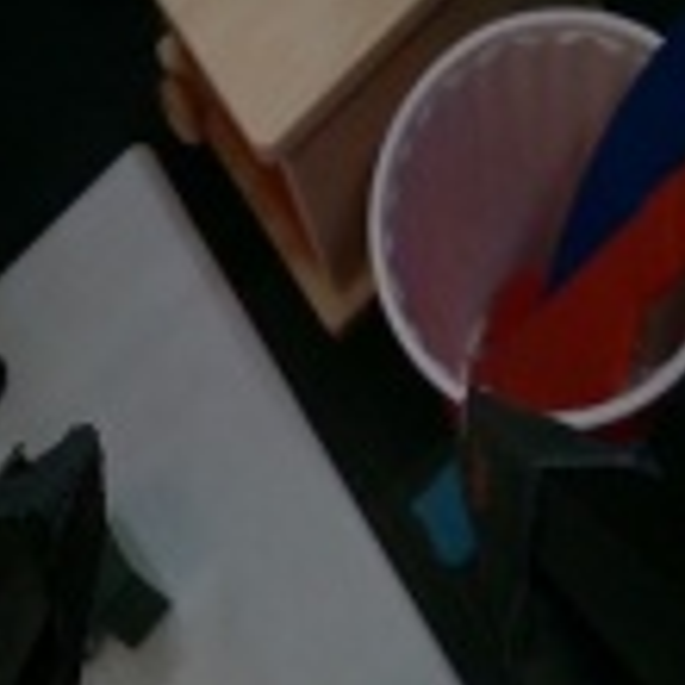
the surface at <196, 389> camera distance: 39.7 centimetres.
the surface at <333, 382> behind the surface at <588, 513> (depth): 28.0 centimetres.
foreground pick, the surface at <588, 140> vs the surface at <345, 551>: The surface at <588, 140>.
distance camera to the surface at <414, 632>: 34.8 centimetres.
the surface at <650, 557> depth value: 9.7 centimetres.
line length the surface at <588, 140> to the surface at <588, 513>: 22.2 centimetres.
spatial distance the surface at <196, 389> to the surface at <345, 551>: 8.2 centimetres.
